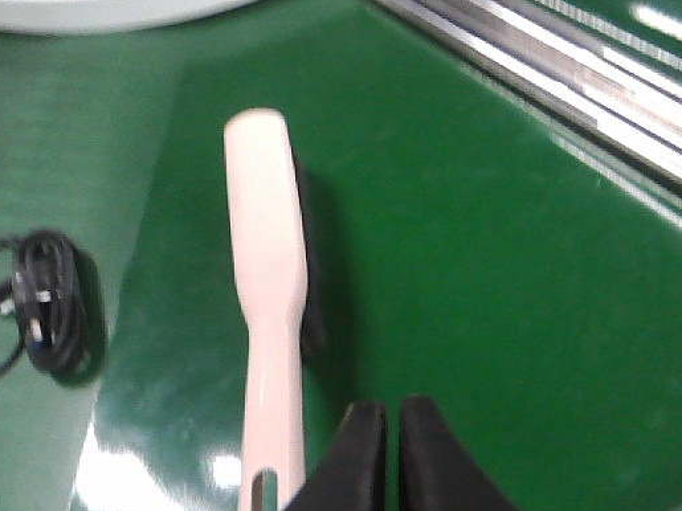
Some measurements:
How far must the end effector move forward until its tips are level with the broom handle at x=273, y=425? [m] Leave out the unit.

0.12

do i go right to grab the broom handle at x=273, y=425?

No.

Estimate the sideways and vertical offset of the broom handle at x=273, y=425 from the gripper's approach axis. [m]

0.04 left and 0.08 down

